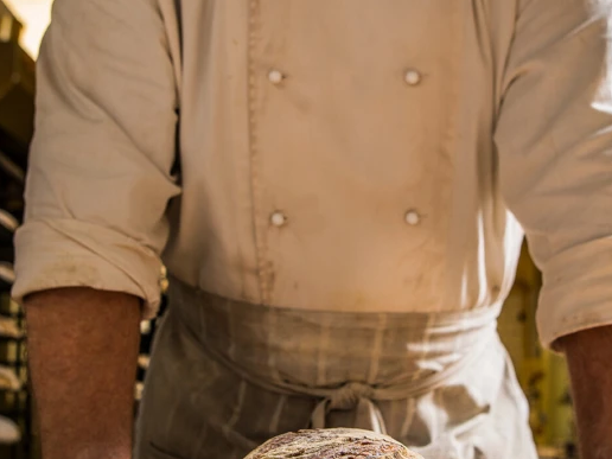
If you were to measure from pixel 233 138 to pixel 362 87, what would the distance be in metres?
0.17

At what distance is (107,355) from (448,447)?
43cm

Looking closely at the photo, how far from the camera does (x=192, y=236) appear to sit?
1244 mm

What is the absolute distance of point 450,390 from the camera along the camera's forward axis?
3.96ft

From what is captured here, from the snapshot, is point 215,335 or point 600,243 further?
point 215,335

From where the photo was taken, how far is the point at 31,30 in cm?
416

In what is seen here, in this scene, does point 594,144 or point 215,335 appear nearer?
point 594,144

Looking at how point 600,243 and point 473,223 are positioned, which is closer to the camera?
point 600,243

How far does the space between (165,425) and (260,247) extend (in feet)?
0.90

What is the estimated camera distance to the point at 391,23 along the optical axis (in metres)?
1.18

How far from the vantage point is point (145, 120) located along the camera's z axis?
117cm

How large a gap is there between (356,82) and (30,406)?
271cm

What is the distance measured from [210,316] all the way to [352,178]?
261mm

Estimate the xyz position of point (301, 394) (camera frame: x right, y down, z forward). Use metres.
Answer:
(-0.01, 0.20, 1.19)

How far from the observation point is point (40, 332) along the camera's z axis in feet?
3.52

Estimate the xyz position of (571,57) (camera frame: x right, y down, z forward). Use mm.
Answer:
(306, -198, 1109)

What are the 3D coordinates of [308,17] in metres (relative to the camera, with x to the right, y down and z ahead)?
(0.00, -0.26, 1.18)

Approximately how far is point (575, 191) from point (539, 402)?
50 centimetres

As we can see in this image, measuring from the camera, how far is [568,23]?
1.13 m

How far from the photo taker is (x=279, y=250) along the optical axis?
119 cm

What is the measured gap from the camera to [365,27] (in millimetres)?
1178
